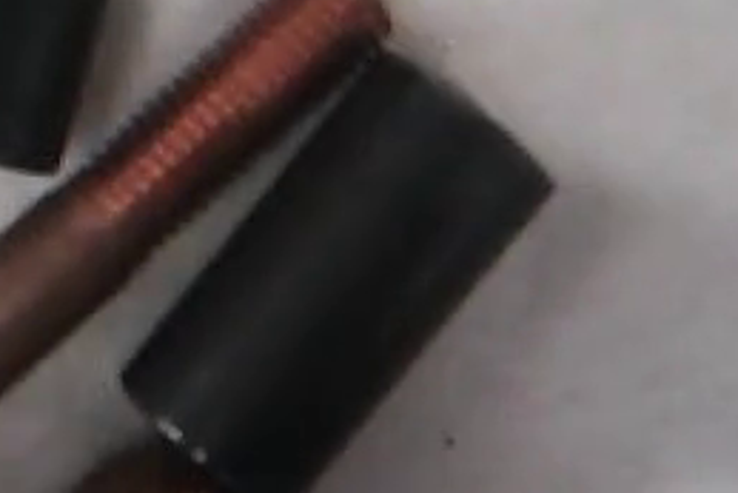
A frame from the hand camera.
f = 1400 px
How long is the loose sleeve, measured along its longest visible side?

0.035 m

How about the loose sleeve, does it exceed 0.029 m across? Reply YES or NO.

NO

